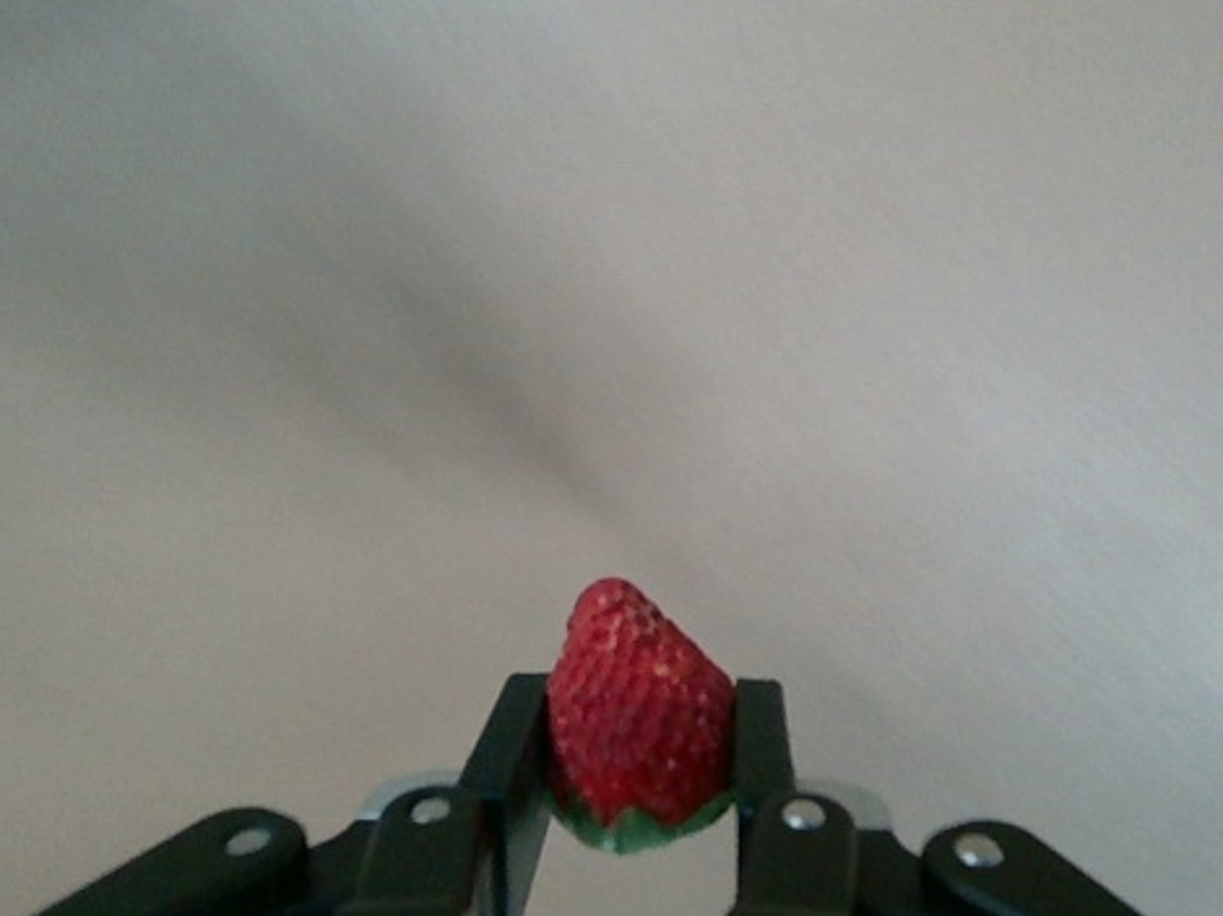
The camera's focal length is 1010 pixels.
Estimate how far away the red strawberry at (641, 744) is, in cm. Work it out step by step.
True span ≈ 3.6 cm
Edge pixels: (641, 592), (641, 849)
Span in the image = 849 − 592 = 257 px
Depth = focal length × true span ÷ span in the image = 1010 × 3.6 ÷ 257 = 14.1 cm
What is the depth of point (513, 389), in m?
0.243
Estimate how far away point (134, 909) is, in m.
0.097
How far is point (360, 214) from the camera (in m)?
0.238
